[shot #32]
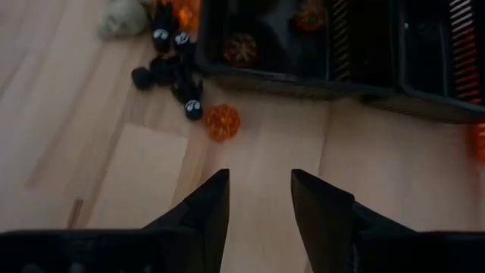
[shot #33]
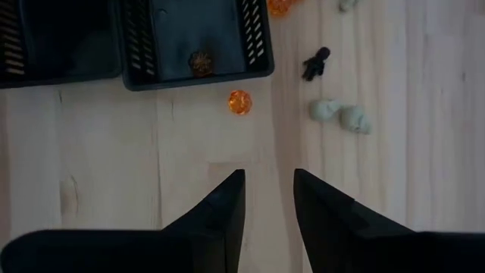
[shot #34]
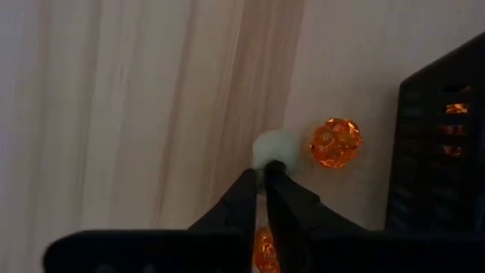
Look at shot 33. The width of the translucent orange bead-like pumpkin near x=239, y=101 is 22 mm.
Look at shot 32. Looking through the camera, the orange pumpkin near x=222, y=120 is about 166 mm away.
